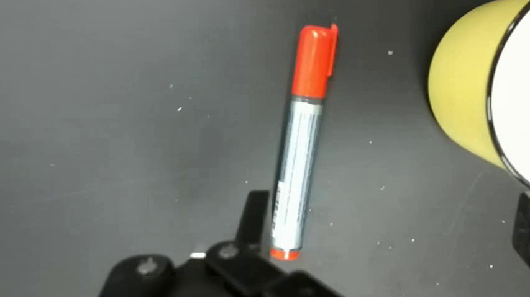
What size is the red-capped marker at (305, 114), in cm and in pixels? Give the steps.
True size ≈ 13.4 cm
Edges: (281, 259), (320, 26)
Size in the image = √((320 - 281)² + (259 - 26)²) = 236 px
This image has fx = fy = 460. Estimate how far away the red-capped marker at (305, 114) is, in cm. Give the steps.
Depth = focal length · true size / size in the image = 460 · 13.4 / 236 = 26.1 cm
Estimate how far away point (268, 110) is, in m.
0.257
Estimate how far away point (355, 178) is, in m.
0.272
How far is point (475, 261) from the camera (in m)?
0.294
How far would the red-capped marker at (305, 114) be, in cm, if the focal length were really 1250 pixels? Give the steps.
Depth = focal length · true size / size in the image = 1250 · 13.4 / 236 = 71.0 cm
